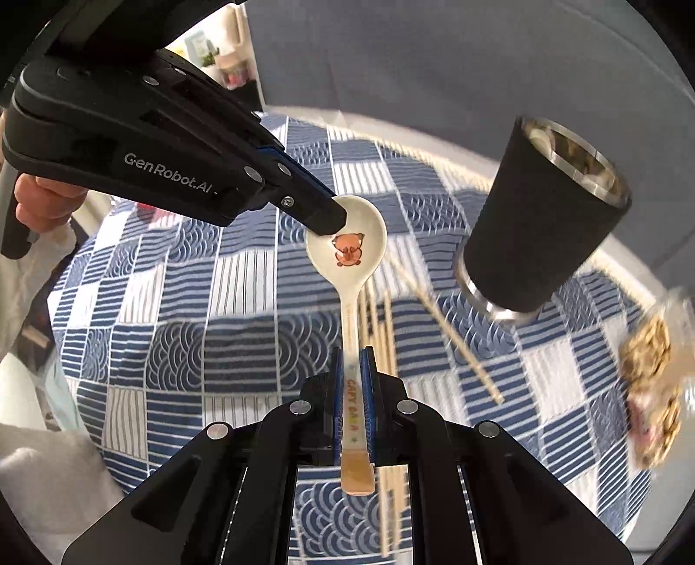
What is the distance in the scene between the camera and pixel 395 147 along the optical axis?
1.233 ft

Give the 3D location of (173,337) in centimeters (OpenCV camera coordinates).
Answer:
(-17.6, 4.8, 22.8)

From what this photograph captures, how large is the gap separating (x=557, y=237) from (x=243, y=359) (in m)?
0.263

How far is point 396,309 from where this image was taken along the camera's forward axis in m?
0.237

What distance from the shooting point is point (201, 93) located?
0.082 m

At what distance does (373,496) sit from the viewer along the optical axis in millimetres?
157

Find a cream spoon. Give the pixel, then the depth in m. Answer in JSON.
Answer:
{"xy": [347, 247], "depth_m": 0.137}

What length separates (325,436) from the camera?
70mm

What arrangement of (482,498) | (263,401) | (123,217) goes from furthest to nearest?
(123,217)
(263,401)
(482,498)

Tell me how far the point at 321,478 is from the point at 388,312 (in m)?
0.152

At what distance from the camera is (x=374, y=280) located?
0.828ft

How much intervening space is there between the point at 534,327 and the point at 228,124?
297 millimetres

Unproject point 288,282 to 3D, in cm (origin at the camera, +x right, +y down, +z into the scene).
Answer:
(-5.6, -0.6, 25.5)

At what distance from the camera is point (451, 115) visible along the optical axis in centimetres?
33.6

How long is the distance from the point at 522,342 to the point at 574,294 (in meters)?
0.116

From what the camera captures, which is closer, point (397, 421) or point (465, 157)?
point (397, 421)

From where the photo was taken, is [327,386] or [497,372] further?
[497,372]

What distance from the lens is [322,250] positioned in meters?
0.136
